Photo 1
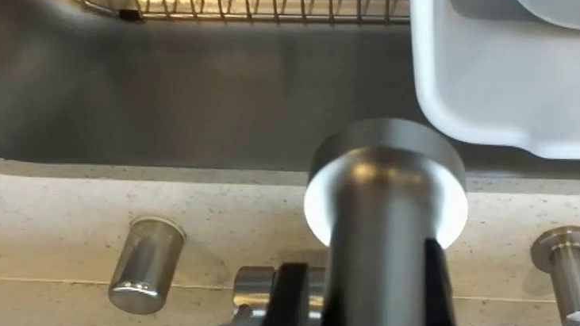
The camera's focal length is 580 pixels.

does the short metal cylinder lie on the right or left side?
Left.

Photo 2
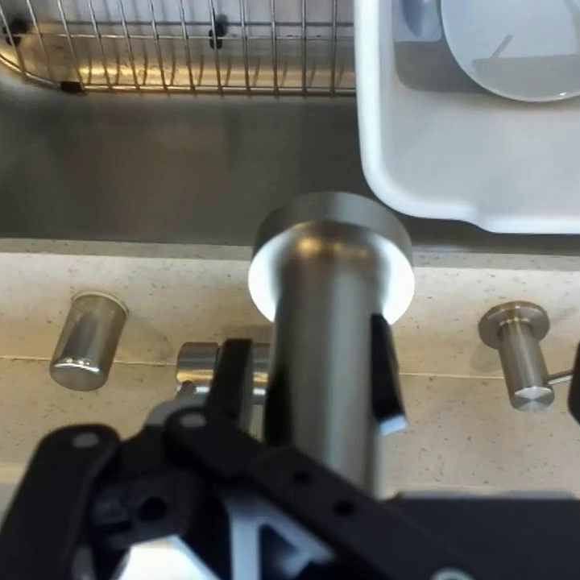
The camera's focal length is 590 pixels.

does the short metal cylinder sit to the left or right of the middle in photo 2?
Left.

